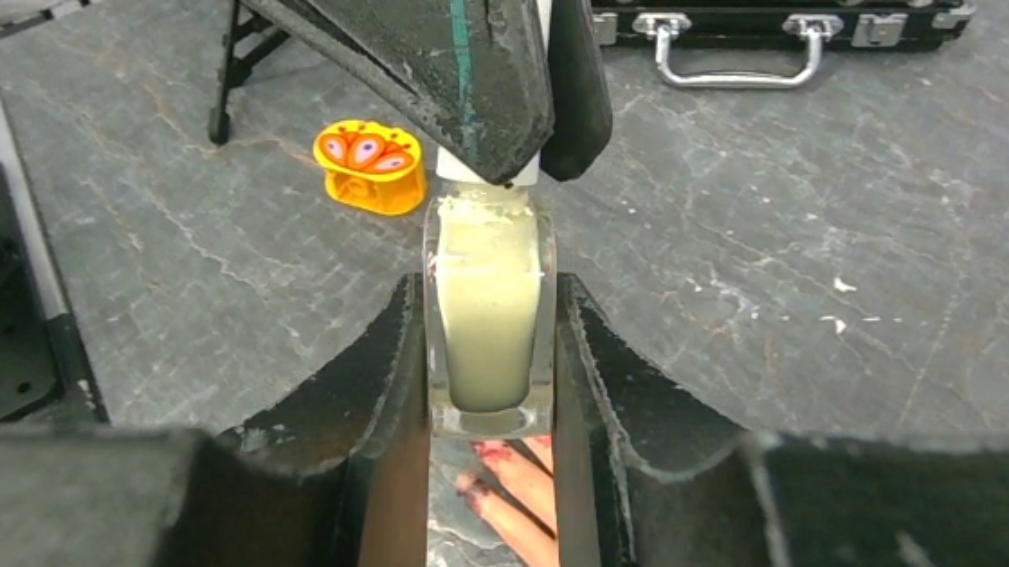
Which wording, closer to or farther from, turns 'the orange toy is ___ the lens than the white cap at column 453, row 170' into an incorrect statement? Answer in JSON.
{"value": "closer to"}

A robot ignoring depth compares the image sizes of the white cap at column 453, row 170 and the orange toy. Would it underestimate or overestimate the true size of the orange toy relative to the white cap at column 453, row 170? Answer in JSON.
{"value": "underestimate"}

